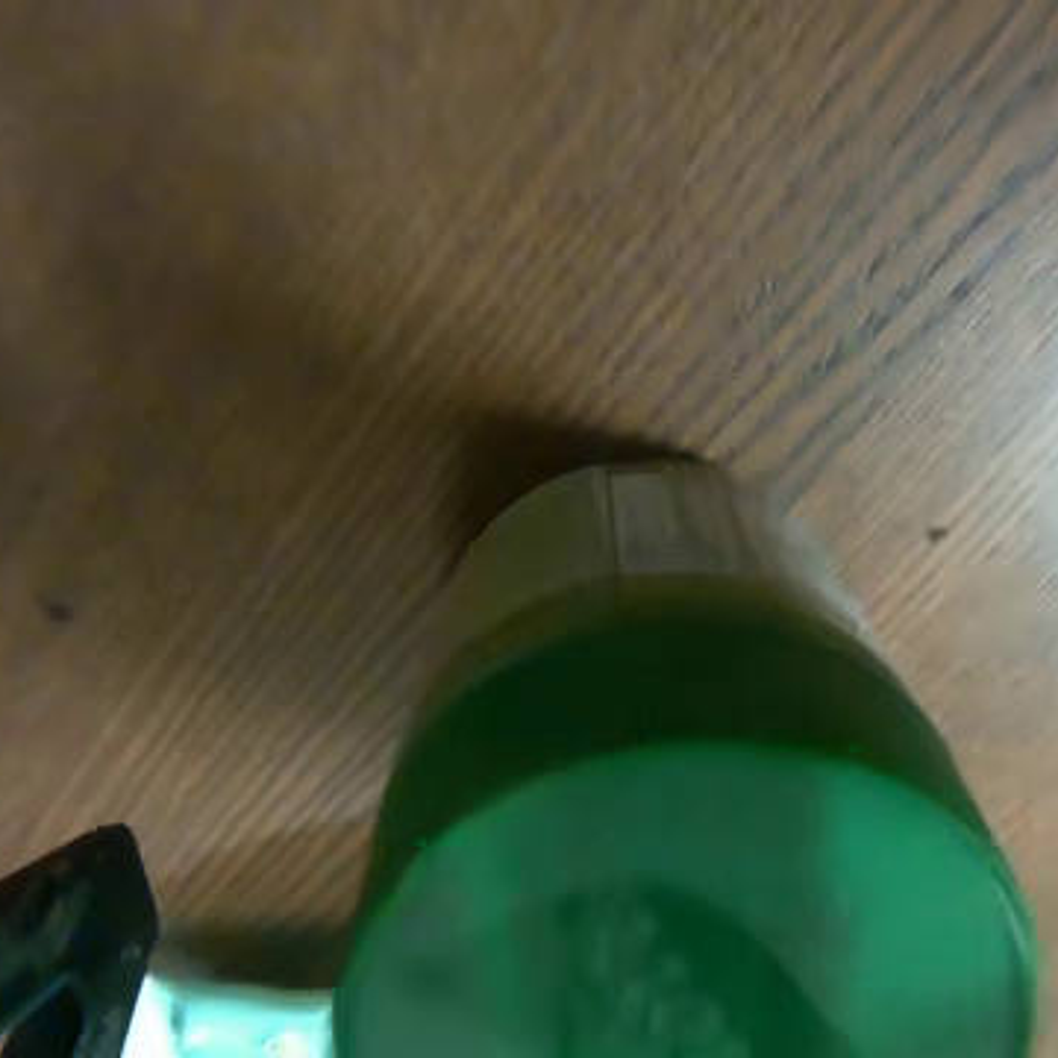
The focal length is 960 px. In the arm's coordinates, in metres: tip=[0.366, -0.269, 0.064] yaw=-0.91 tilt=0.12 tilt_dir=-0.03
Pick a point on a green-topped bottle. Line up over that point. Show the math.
Green-topped bottle: pixel (668, 692)
Spot straight below the gripper: (650, 875)
Error right in the picture ≈ 0.001 m
Error up in the picture ≈ 0.024 m
Picture right, in the arm's axes = (cos(yaw), sin(yaw)) = (cos(-0.91), sin(-0.91)) = (0.614, -0.790)
Picture up, in the arm's axes = (-sin(yaw), cos(yaw)) = (0.790, 0.614)
Move = error right * picture right + error up * picture up = 0.001 * (0.614, -0.790) + 0.024 * (0.790, 0.614) = (0.020, 0.014) m
New position = tip + move = (0.366, -0.269) + (0.020, 0.014) = (0.386, -0.255) m
Distance to move = sqrt(0.020^2 + 0.014^2) = 0.024 m
Lined up before the move (within 0.02 m)? 0.024 >= 0.02, so no
